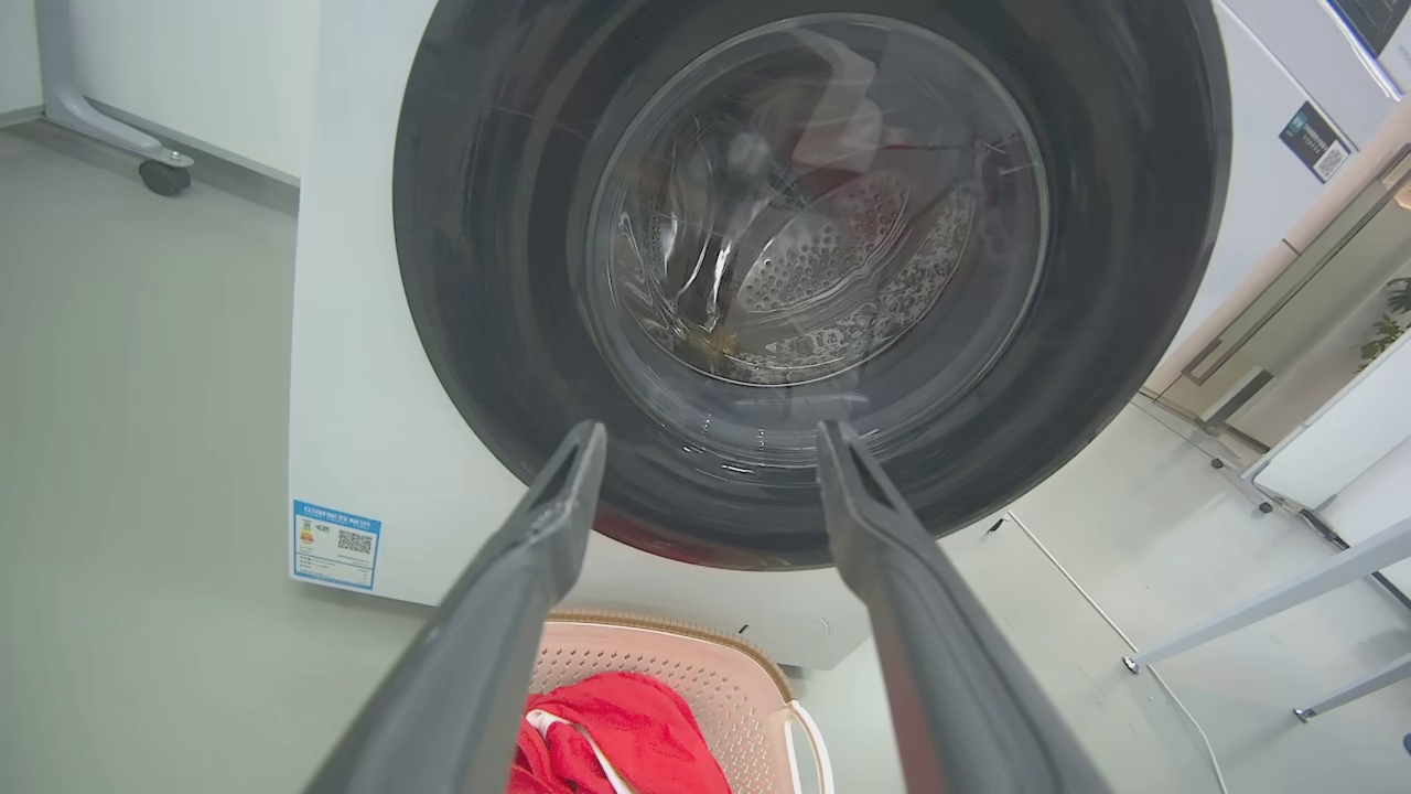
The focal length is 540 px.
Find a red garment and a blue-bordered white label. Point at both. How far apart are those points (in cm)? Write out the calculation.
Red garment: pixel (624, 707), depth ≈ 47.5 cm
Blue-bordered white label: pixel (335, 536), depth ≈ 47.1 cm
Gap in the image plane ≈ 29.7 cm
Depth gap = 47.5 − 47.1 = 0.4 cm
Distance = √(gap in the image plane² + depth gap²) = √(29.7² + 0.4²) = 29.7 cm
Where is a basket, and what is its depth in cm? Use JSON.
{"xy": [718, 671], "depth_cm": 52.3}
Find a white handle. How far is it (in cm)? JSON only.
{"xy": [800, 715], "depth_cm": 47.4}
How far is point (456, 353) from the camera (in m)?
0.327
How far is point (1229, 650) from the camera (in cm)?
132.0
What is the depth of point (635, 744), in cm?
45.0
